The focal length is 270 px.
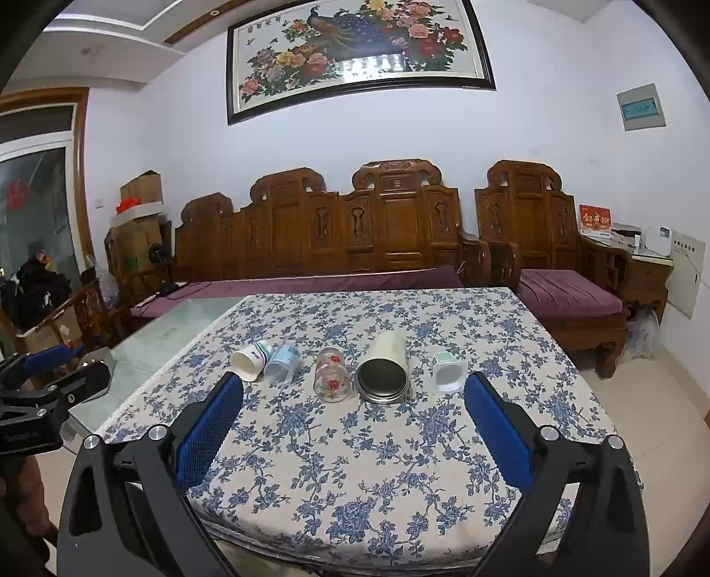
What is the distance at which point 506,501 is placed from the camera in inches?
8.98

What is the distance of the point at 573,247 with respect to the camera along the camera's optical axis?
1250 millimetres

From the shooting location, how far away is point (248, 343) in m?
0.68

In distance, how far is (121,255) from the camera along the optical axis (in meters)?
1.53

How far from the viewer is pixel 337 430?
39.5 centimetres

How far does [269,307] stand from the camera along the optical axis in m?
0.90

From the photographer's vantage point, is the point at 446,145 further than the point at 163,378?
Yes

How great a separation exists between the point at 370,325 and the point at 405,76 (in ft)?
5.06

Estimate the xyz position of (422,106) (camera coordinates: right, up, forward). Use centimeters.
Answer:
(41.2, 115.0, 129.8)

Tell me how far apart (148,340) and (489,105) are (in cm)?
207.7

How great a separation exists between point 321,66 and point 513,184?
1421 mm

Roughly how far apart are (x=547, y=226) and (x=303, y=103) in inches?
67.06

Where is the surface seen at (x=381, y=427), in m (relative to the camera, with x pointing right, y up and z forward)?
(0.043, -0.199, 0.392)

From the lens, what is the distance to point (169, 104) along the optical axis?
1519mm

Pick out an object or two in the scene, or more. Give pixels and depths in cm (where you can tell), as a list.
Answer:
- white paper cup [250, 358]: 51.1 cm
- clear blue cup [282, 363]
- cream steel-lined tumbler [385, 369]: 46.6 cm
- small pale green cup [449, 372]: 43.5 cm

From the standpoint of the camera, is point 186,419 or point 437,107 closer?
point 186,419

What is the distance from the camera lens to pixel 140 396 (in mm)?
462

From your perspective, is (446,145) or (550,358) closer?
(550,358)
